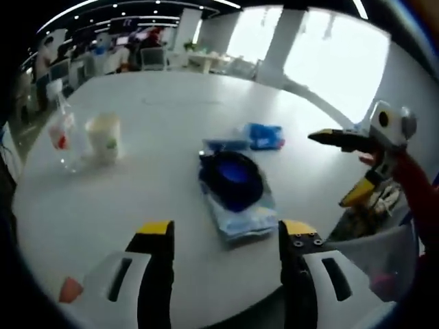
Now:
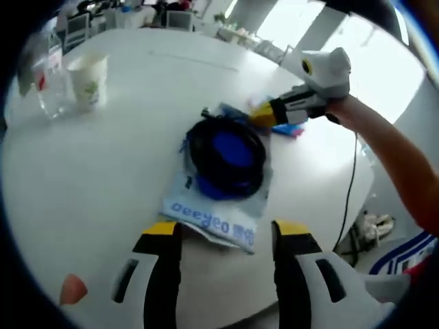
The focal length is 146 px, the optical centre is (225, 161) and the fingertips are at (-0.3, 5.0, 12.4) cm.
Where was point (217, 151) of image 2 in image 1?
[225, 177]
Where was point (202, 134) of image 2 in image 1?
[210, 166]
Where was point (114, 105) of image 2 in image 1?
[129, 154]
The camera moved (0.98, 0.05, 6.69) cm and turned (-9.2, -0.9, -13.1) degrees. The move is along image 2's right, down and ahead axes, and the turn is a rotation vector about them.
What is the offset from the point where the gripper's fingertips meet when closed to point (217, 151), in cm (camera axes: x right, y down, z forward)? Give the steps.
Match in image 1: (225, 177)
Lens distortion: small
Without the rotation = (225, 177) rotated by (9.2, 0.9, 13.1) degrees = (226, 154)
Shift in x = 226 - 217 = 9 px, too small to triangulate
Depth ≈ 17.4 cm
Right of the camera = (x - centre x) × depth / focal length = (217 - 225) × 17.4 / 146 = -1.0 cm
Down from the camera = (y - centre y) × depth / focal length = (151 - 161) × 17.4 / 146 = -1.2 cm
From the fingertips = (right, down, depth) - fingertips = (-1.0, -1.2, 17.4) - (-0.3, 5.0, 12.4) = (-0.7, -6.2, 5.0) cm
Between the fingers? no
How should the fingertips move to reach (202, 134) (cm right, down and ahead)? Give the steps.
Match in image 1: (210, 166)
Lens distortion: small
Without the rotation = (210, 166) rotated by (9.2, 0.9, 13.1) degrees = (214, 139)
Shift in x = 214 - 202 = 12 px
Pixels from centre = 214 - 225 = -11 px
Depth = (focal length × move right - pixels from centre × move ahead) / shift = (146 × 0.98 - (-11) × 6.69) / 12 = (143.08 - (-73.59)) / 12 = 216.67 / 12 = 18.1 cm
Right of the camera = (x - centre x) × depth / focal length = (202 - 225) × 18.1 / 146 = -2.9 cm
Down from the camera = (y - centre y) × depth / focal length = (134 - 161) × 18.1 / 146 = -3.3 cm
From the fingertips = (right, down, depth) - fingertips = (-2.9, -3.3, 18.1) - (-0.3, 5.0, 12.4) = (-2.6, -8.3, 5.7) cm
Between the fingers? no
